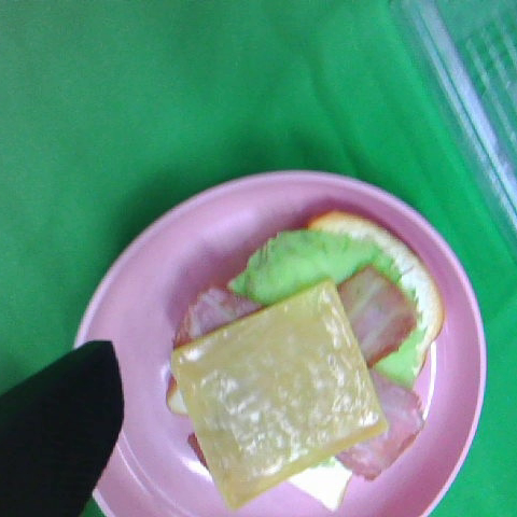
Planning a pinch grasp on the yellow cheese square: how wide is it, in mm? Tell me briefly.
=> Close to 88 mm.
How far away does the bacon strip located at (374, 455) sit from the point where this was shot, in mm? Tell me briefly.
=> Roughly 275 mm from the viewpoint.
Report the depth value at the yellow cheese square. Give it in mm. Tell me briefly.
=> 262 mm, roughly.
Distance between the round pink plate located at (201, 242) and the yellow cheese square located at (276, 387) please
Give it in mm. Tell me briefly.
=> Around 81 mm.
